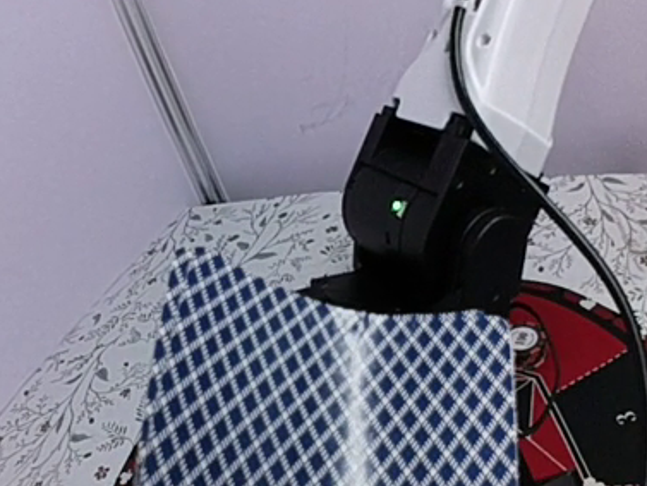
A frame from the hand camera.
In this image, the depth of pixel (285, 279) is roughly 0.665 m.
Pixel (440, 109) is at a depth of 0.232 m.
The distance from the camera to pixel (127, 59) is 0.845 m.
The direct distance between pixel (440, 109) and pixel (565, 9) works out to 0.073 m.
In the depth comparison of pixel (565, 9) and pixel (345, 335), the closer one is pixel (345, 335).
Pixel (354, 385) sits 0.091 m from the camera.
